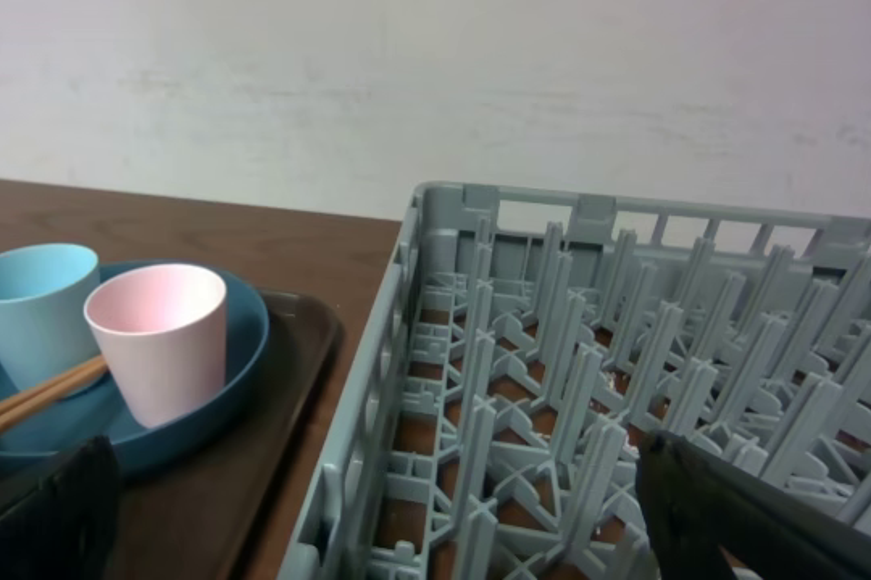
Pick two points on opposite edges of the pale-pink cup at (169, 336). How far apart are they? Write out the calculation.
Actual span: about 6.9 cm
Edges: (108, 365), (225, 310)
Apparent span = sqrt((225 - 108)^2 + (365 - 310)^2) = 129 px
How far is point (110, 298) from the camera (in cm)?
30.0
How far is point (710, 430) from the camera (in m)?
0.308
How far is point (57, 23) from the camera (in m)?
0.607
